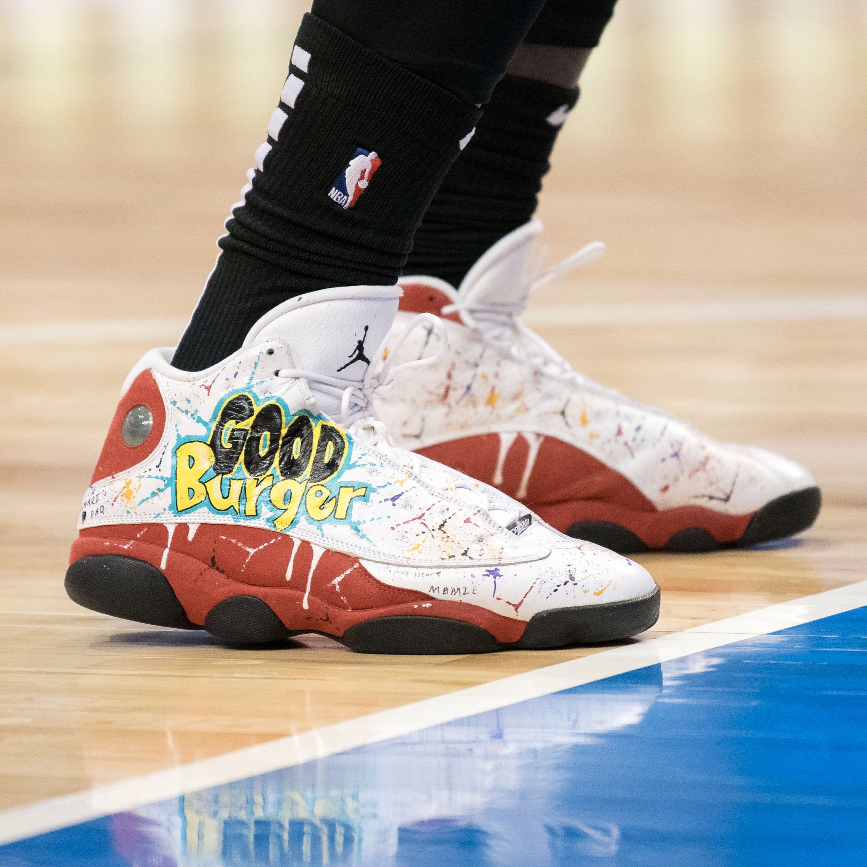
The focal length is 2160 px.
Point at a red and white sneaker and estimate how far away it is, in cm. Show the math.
Location: (321, 507)
Endpoints: (105, 446), (655, 611)
Size in the image = √((655 - 105)² + (611 - 446)²) = 574 px
Physical size ≈ 31.1 cm
Distance = focal length · physical size / size in the image = 2160 · 31.1 / 574 = 117.0 cm
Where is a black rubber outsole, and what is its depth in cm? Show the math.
Location: (368, 636)
Endpoints: (69, 597), (646, 628)
Size in the image = √((646 - 69)² + (628 - 597)²) = 578 px
Physical size ≈ 30.8 cm
Distance = focal length · physical size / size in the image = 2160 · 30.8 / 578 = 115.1 cm
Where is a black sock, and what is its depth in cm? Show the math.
Location: (316, 178)
Endpoints: (201, 368), (409, 71)
Size in the image = √((409 - 201)² + (368 - 71)²) = 363 px
Physical size ≈ 19.6 cm
Distance = focal length · physical size / size in the image = 2160 · 19.6 / 363 = 116.6 cm
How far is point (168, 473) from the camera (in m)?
1.178
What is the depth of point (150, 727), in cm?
102.2
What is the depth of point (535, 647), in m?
1.146
